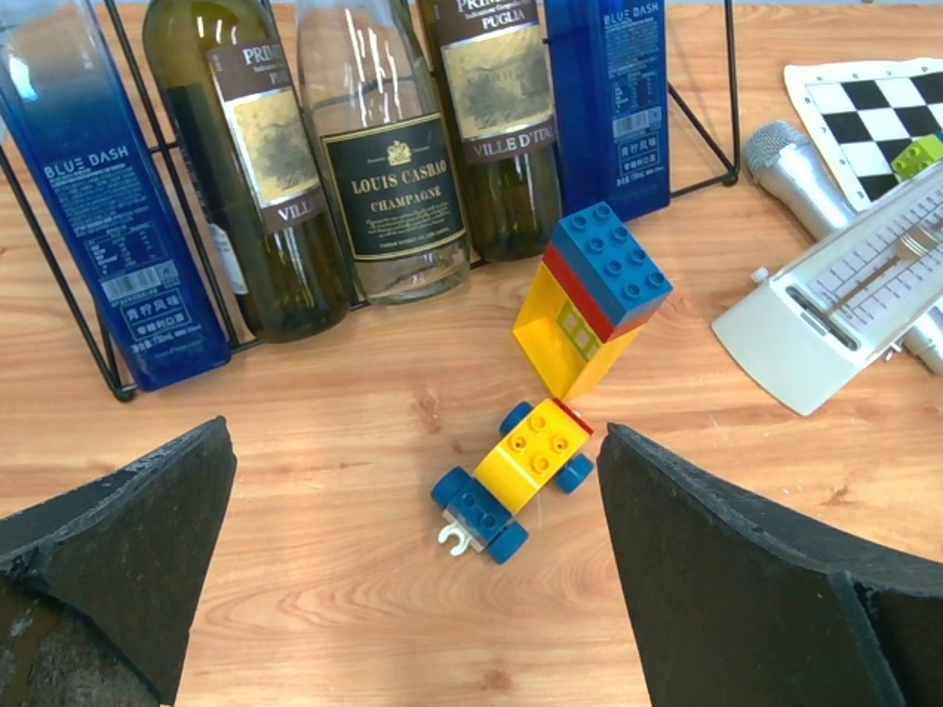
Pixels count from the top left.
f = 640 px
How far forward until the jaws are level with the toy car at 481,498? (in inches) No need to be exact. 4 in
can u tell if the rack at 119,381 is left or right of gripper left
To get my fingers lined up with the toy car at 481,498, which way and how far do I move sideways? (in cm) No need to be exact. right 4 cm
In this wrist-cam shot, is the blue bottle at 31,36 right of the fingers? no
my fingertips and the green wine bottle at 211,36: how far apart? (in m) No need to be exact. 0.29 m
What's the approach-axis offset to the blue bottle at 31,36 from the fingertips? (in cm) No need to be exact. 24 cm
